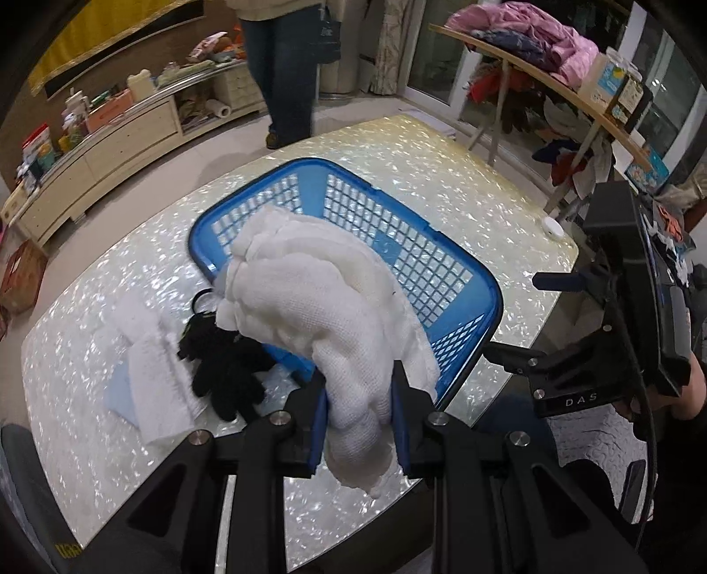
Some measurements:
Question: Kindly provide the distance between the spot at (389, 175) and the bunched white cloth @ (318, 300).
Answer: 45.7 cm

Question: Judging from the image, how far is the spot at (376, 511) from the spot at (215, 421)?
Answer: 21.3 cm

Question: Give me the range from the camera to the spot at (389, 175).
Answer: 48.6 cm

